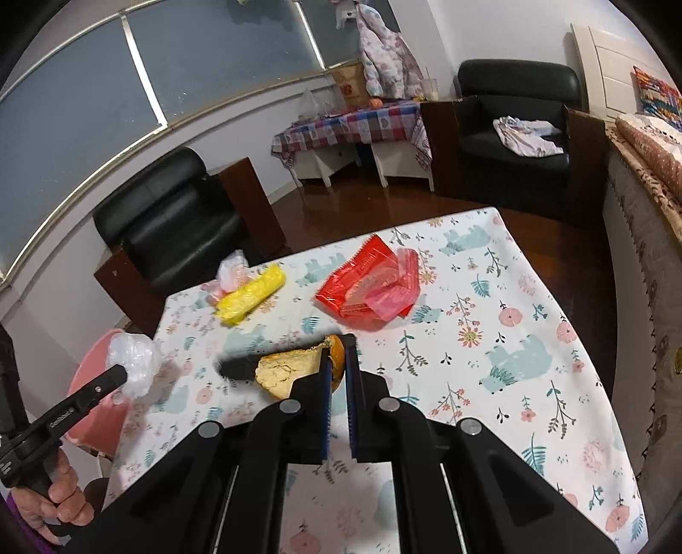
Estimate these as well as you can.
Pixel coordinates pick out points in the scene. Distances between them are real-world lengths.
Between point 241,139 and point 182,203, what's the distance?
=> ~75 cm
Need depth of point 163,166 from the camera.
=> ~123 cm
What distance is there between point 197,228 and point 163,166?
=> ~58 cm
Estimate the distance between the camera and point 197,228.
=> ~117 cm
